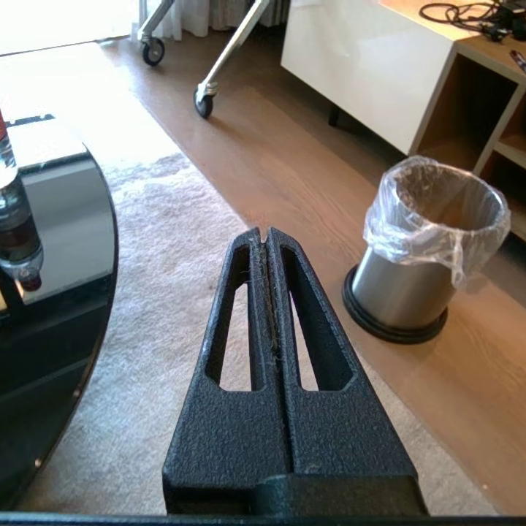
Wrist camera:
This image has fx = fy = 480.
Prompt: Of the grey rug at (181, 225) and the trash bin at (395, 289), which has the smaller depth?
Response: the trash bin

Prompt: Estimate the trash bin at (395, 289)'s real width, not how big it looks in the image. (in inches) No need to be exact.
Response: about 7 in

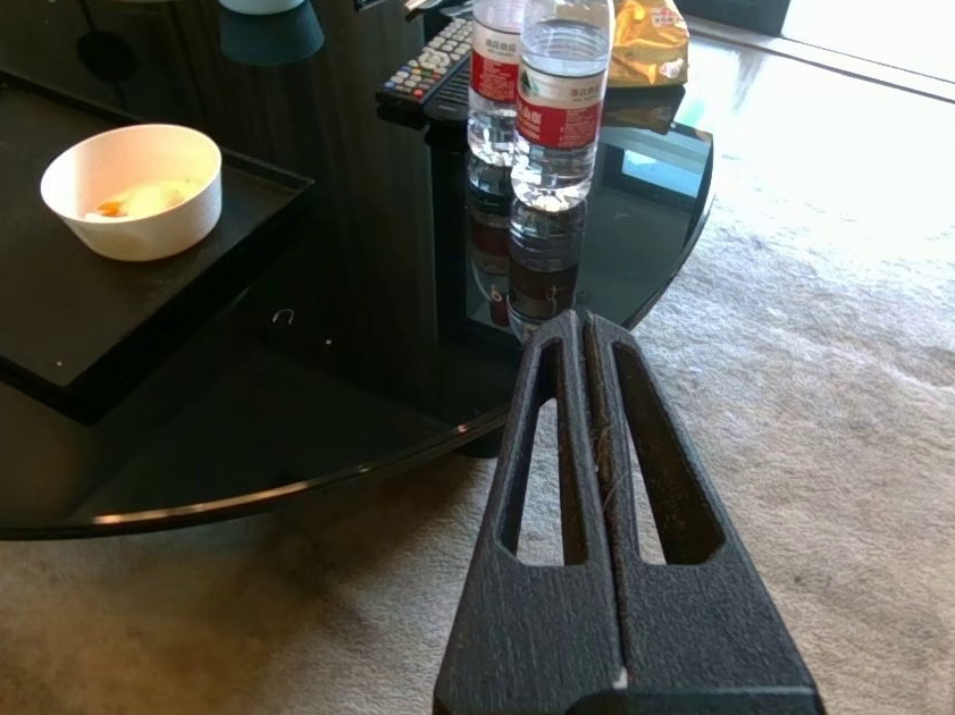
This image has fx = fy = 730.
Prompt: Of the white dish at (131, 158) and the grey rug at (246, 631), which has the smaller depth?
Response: the white dish

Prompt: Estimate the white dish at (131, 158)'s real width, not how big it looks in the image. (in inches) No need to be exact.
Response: about 5 in

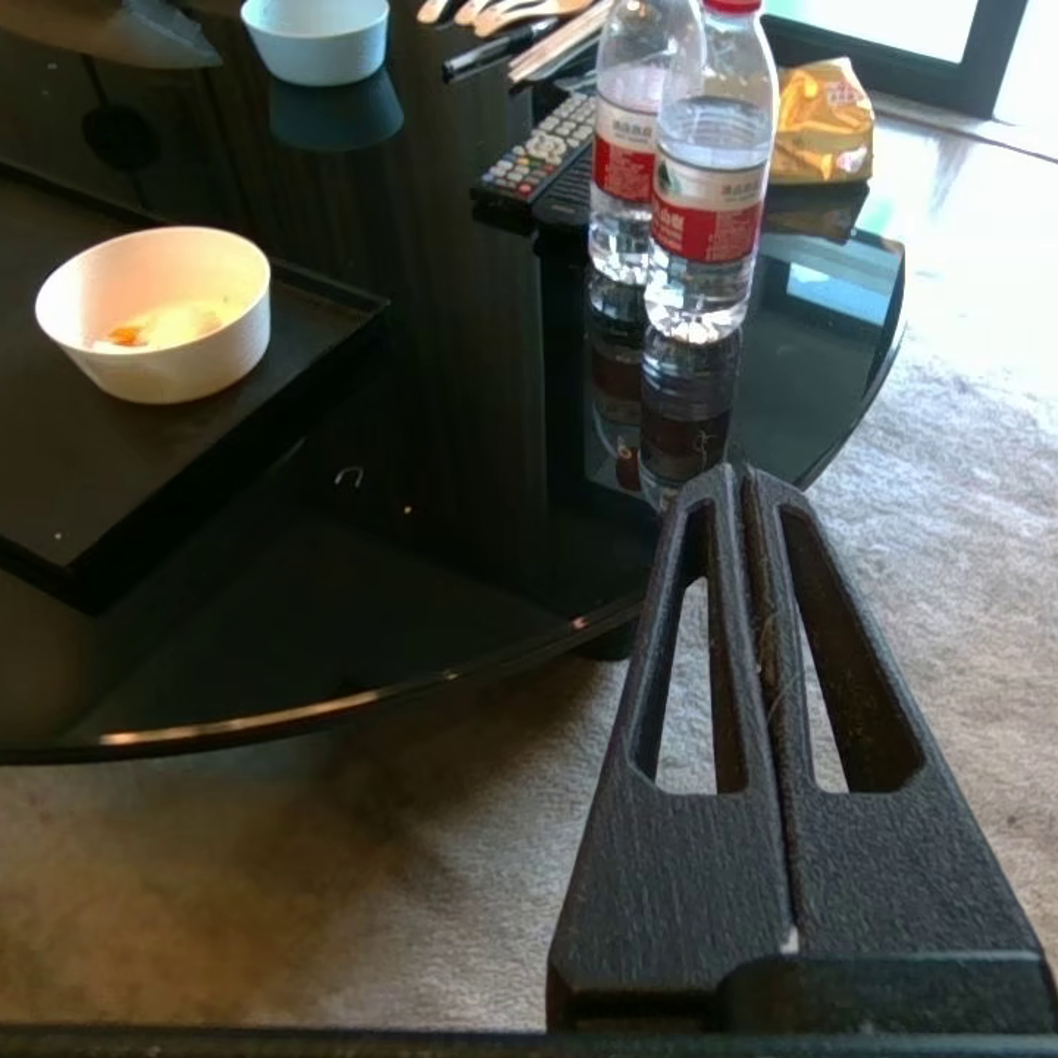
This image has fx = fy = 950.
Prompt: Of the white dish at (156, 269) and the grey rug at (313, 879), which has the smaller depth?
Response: the white dish

